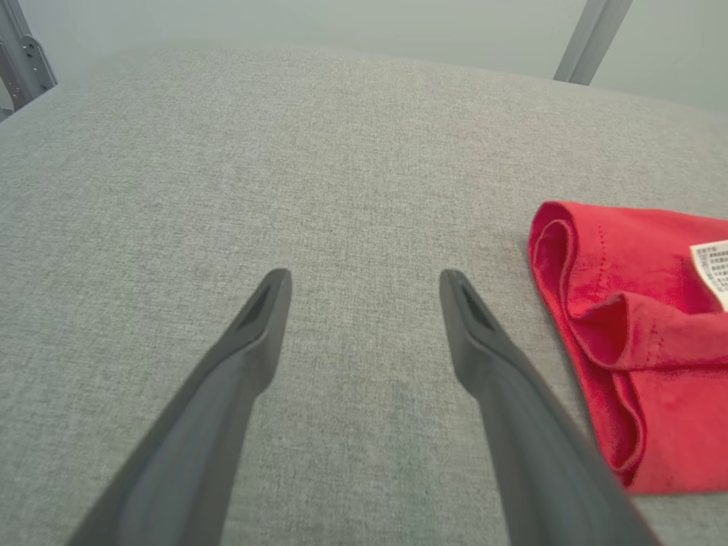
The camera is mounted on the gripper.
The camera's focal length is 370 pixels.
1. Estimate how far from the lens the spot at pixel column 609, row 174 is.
24.0 cm
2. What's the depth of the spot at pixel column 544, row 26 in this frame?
59.4 cm
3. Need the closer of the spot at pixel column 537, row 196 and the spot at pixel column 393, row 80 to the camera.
The spot at pixel column 537, row 196
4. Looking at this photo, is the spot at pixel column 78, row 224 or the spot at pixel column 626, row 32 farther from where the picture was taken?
The spot at pixel column 626, row 32
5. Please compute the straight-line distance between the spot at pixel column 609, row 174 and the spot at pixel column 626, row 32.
56.9 cm
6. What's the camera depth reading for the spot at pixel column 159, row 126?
23.3 cm
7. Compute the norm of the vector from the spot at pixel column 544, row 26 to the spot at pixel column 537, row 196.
56.1 cm
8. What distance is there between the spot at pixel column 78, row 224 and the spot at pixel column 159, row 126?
9.5 cm
